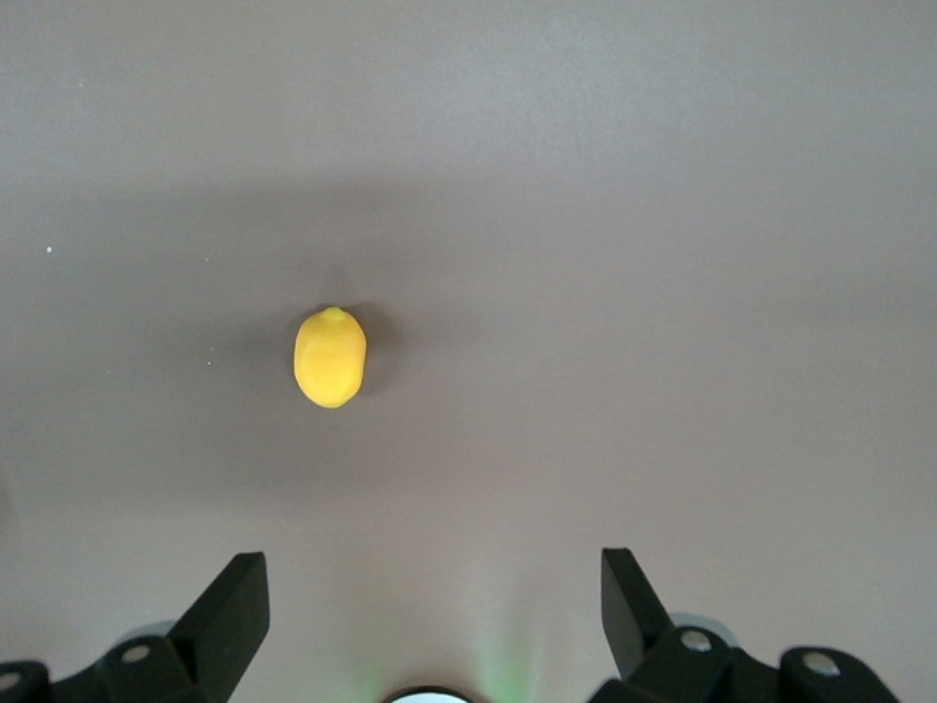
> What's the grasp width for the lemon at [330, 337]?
2.2 in
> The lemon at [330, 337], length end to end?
3.4 in
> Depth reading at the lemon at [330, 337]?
18.2 in
